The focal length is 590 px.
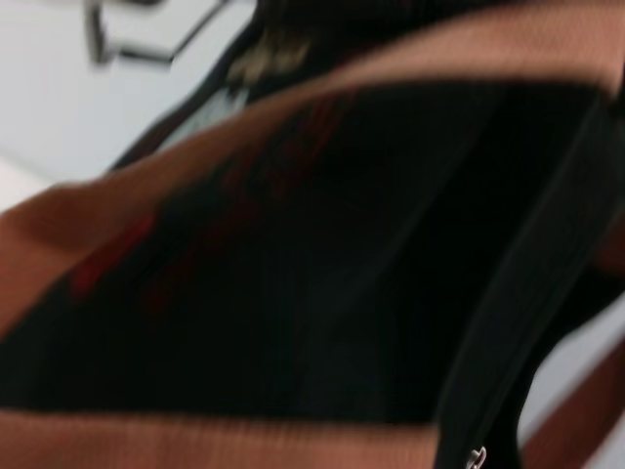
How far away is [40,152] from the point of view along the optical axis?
0.342m

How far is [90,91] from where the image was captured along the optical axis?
0.346m
